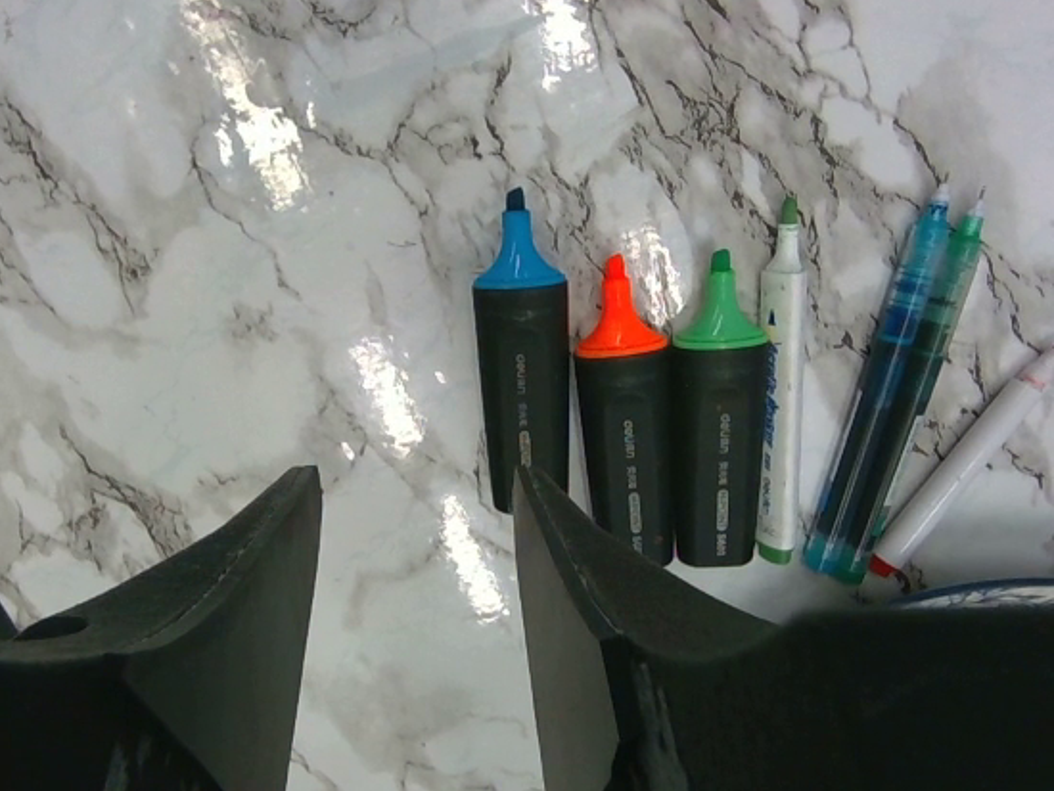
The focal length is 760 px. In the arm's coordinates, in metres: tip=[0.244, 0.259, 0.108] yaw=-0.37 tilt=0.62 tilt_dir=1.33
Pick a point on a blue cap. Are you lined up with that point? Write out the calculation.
Blue cap: pixel (520, 267)
Spot straight below the gripper: (452, 372)
Error right in the image: about 0.020 m
Error up in the image: about 0.035 m
Image right, in the arm's axes = (cos(yaw), sin(yaw)) = (cos(-0.37), sin(-0.37)) = (0.932, -0.362)
Image up, in the arm's axes = (-sin(yaw), cos(yaw)) = (0.362, 0.932)
Move = error right * image right + error up * image up = 0.020 * (0.932, -0.362) + 0.035 * (0.362, 0.932) = (0.031, 0.025) m
Goal = tip + move = (0.244, 0.259) + (0.031, 0.025) = (0.275, 0.284) m
Distance to move = sqrt(0.031^2 + 0.025^2) = 0.040 m
Lined up (within 0.02 m)? 0.040 >= 0.02, so no
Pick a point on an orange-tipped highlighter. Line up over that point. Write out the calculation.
Orange-tipped highlighter: pixel (621, 357)
Spot straight below the gripper: (452, 372)
Error right in the image: about 0.049 m
Error up in the image: about 0.009 m
Image right, in the arm's axes = (cos(yaw), sin(yaw)) = (cos(-0.37), sin(-0.37)) = (0.932, -0.362)
Image up, in the arm's axes = (-sin(yaw), cos(yaw)) = (0.362, 0.932)
Move = error right * image right + error up * image up = 0.049 * (0.932, -0.362) + 0.009 * (0.362, 0.932) = (0.049, -0.009) m
Goal = tip + move = (0.244, 0.259) + (0.049, -0.009) = (0.293, 0.250) m
Distance to move = sqrt(0.049^2 + (-0.009)^2) = 0.050 m
Lined up already (within 0.02 m)? 0.050 >= 0.02, so no
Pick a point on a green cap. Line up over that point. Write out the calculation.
Green cap: pixel (719, 328)
Spot straight below the gripper: (452, 372)
Error right in the image: about 0.077 m
Error up in the image: about 0.018 m
Image right, in the arm's axes = (cos(yaw), sin(yaw)) = (cos(-0.37), sin(-0.37)) = (0.932, -0.362)
Image up, in the arm's axes = (-sin(yaw), cos(yaw)) = (0.362, 0.932)
Move = error right * image right + error up * image up = 0.077 * (0.932, -0.362) + 0.018 * (0.362, 0.932) = (0.078, -0.011) m
Goal = tip + move = (0.244, 0.259) + (0.078, -0.011) = (0.322, 0.248) m
Distance to move = sqrt(0.078^2 + (-0.011)^2) = 0.079 m
Lined up already (within 0.02 m)? 0.079 >= 0.02, so no
